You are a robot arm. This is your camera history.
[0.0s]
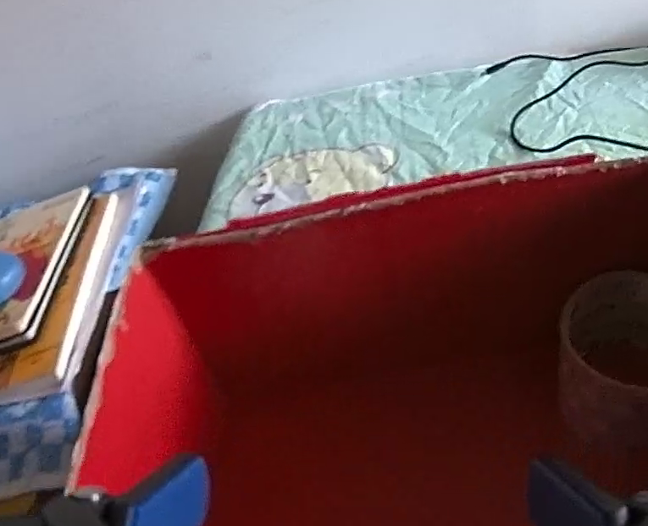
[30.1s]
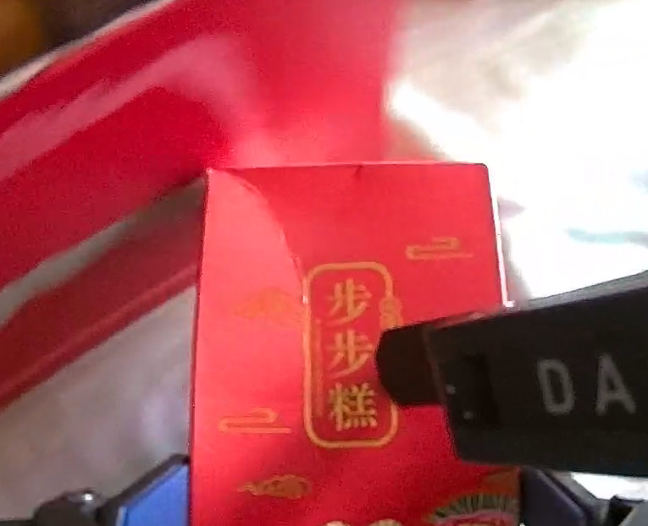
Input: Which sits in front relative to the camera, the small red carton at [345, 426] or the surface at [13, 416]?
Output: The small red carton at [345, 426] is closest.
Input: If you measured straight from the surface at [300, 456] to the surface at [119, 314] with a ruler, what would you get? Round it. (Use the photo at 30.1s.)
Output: Straight line: 11 centimeters.
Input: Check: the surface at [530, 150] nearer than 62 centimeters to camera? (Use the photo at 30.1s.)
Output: yes
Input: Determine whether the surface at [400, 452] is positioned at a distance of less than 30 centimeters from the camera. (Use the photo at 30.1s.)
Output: yes
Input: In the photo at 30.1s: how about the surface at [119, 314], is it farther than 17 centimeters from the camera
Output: yes
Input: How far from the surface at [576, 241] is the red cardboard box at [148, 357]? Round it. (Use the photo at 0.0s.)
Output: Roughly 23 centimeters in a straight line.
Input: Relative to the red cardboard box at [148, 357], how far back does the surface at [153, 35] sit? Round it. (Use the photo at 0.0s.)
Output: Just about 36 centimeters.
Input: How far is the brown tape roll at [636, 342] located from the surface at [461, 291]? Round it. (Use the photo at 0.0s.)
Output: Roughly 11 centimeters in a straight line.
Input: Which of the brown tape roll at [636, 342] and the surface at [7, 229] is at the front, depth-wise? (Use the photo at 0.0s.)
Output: Going with the brown tape roll at [636, 342].
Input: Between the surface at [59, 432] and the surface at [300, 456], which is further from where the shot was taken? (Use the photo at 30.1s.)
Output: That would be the surface at [59, 432].
